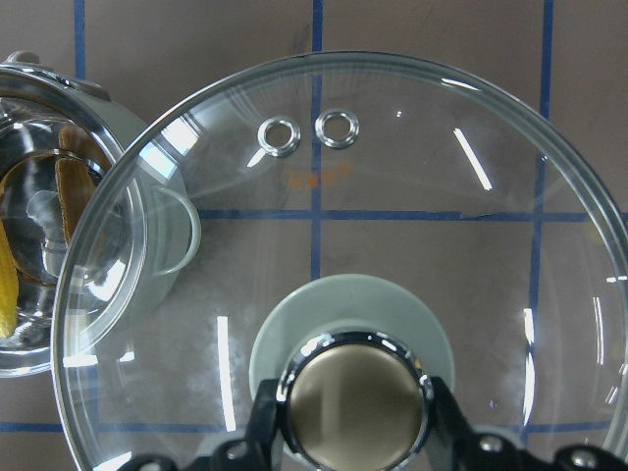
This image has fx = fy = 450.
is the spot at (546,305) nearer to camera compared to the spot at (52,86)
Format: JSON
Answer: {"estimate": false}
Guess how far the spot at (410,262) is from the lens. Use centimetres. Format: JSON
Answer: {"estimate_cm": 48.2}
Give the 3D distance separating the spot at (52,86) and the spot at (87,360). Use centimetres. Format: JSON
Answer: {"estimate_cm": 23.5}
